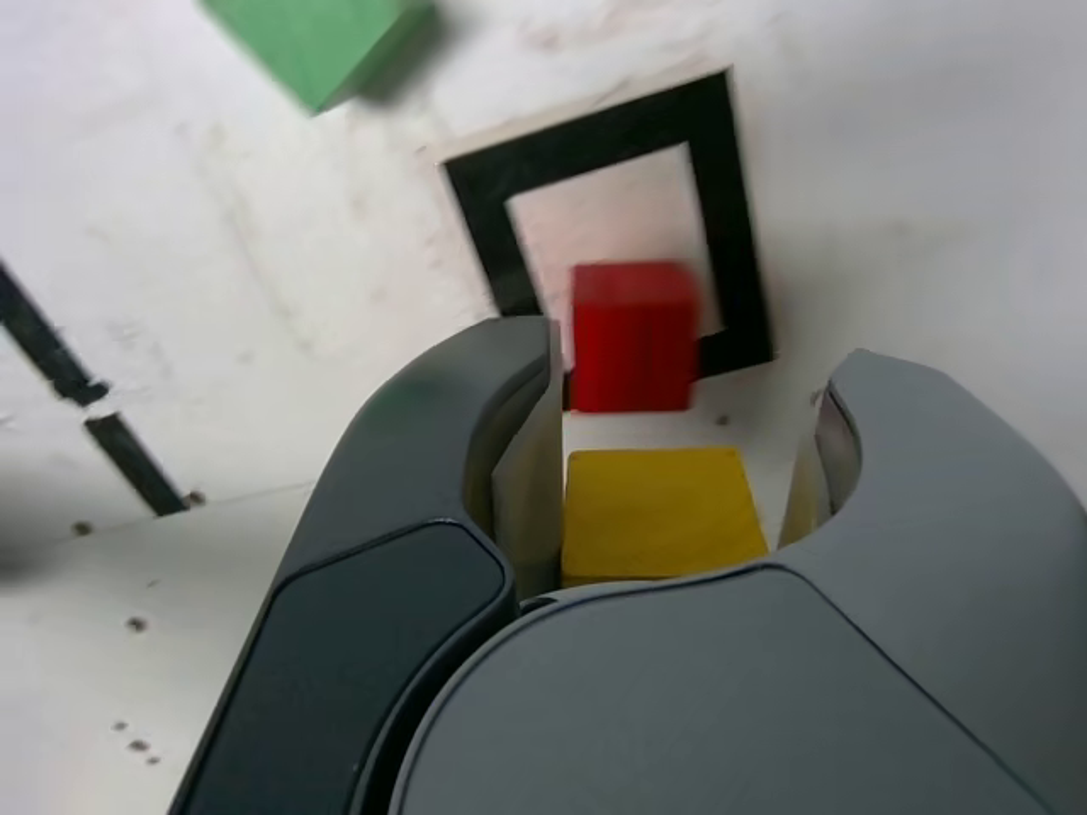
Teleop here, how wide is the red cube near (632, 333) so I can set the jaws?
about 3.9 cm
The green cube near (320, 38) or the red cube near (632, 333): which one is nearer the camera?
the green cube
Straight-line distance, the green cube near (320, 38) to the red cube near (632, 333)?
about 11.8 cm
